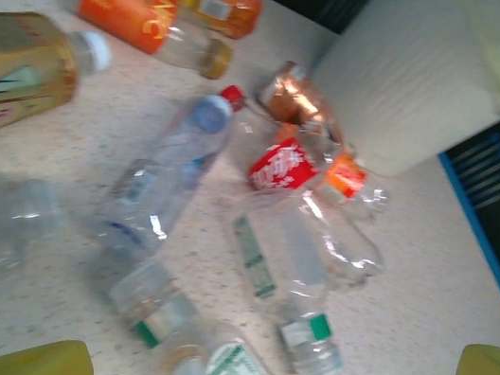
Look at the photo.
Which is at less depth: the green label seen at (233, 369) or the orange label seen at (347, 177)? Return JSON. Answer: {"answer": "green label"}
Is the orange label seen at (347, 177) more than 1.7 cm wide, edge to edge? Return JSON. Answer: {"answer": true}
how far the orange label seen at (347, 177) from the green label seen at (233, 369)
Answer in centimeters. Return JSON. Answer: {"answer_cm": 26.1}
